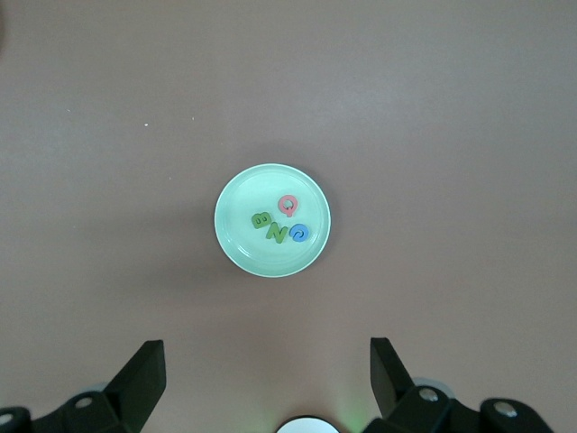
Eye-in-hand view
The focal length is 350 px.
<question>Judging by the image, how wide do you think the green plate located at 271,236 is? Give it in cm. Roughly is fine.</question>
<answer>20 cm</answer>
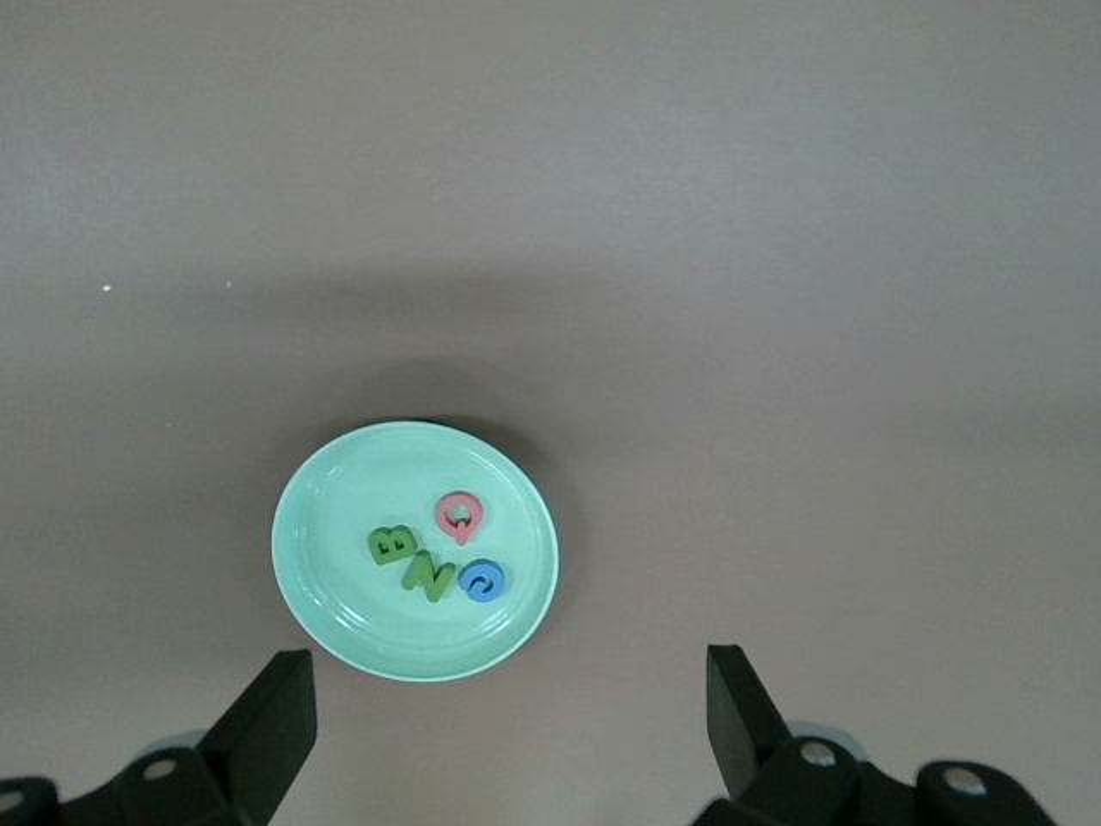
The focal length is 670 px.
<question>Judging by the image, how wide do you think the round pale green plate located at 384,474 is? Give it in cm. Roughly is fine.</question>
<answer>20 cm</answer>
